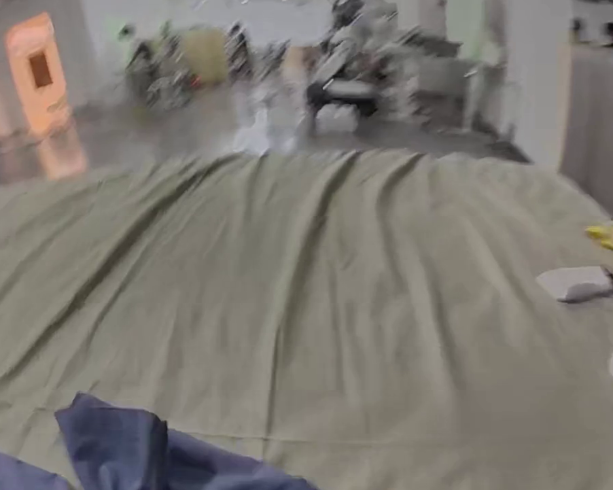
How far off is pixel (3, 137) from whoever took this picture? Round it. 5.6 meters
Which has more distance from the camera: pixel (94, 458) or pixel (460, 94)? pixel (460, 94)
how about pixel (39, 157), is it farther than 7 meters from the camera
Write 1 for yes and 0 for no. 0
